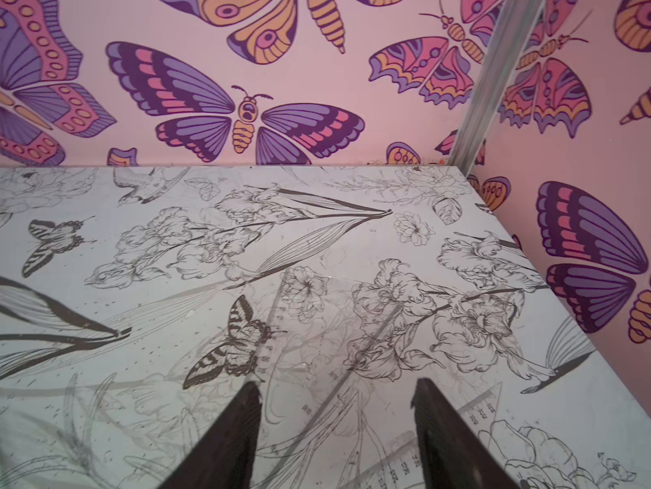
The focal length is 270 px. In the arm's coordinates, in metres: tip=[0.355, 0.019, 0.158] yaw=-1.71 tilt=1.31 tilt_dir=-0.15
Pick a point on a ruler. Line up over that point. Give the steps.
Ruler: pixel (397, 472)
Going straight down, the gripper lands at: (326, 486)
Error right in the image ≈ 0.051 m
Error up in the image ≈ 0.008 m
Image right, in the arm's axes = (cos(yaw), sin(yaw)) = (cos(-1.71), sin(-1.71)) = (-0.139, -0.990)
Image up, in the arm's axes = (-sin(yaw), cos(yaw)) = (0.990, -0.139)
Move = error right * image right + error up * image up = 0.051 * (-0.139, -0.990) + 0.008 * (0.990, -0.139) = (0.001, -0.052) m
Goal = tip + move = (0.355, 0.019) + (0.001, -0.052) = (0.356, -0.033) m
Distance to move = sqrt(0.001^2 + (-0.052)^2) = 0.052 m
Lined up already (within 0.02 m)? 0.052 >= 0.02, so no
